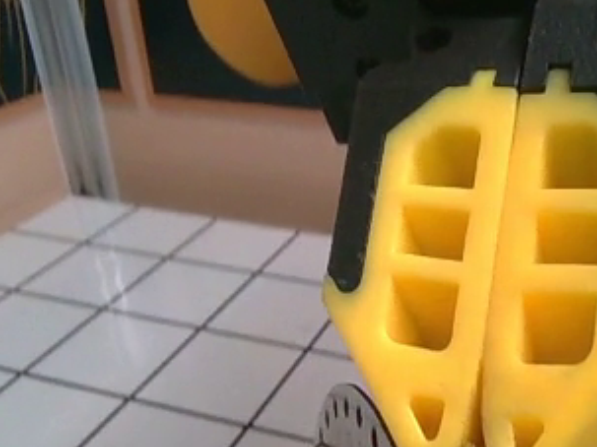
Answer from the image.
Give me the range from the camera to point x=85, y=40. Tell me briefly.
From the viewpoint of this photo, point x=85, y=40 is 0.942 m away.
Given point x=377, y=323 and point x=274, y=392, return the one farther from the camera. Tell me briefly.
Between point x=377, y=323 and point x=274, y=392, the object deeper in the scene is point x=274, y=392.
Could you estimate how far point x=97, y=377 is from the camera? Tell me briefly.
The depth of point x=97, y=377 is 0.631 m.
